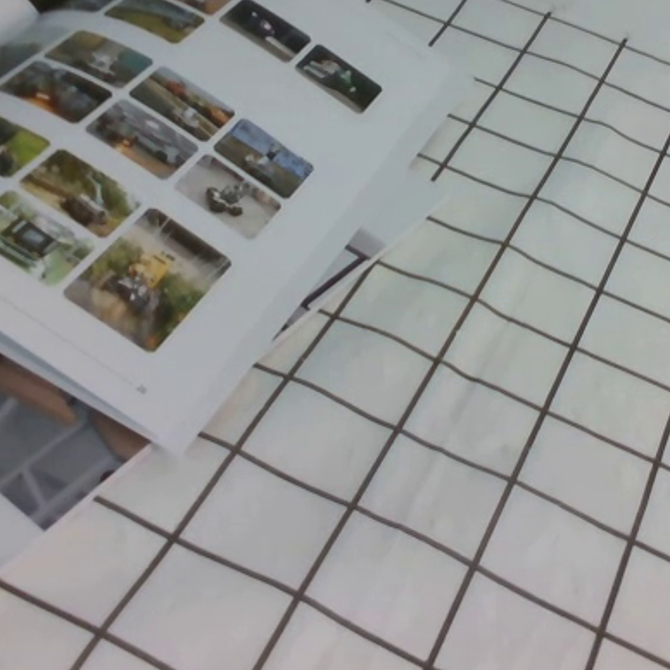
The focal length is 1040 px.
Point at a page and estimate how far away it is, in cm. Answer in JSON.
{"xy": [132, 187], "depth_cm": 43.2}
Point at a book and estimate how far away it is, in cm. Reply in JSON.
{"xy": [142, 152], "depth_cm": 44.6}
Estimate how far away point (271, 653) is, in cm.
34.0
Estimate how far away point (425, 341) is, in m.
0.442
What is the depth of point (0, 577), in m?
0.340
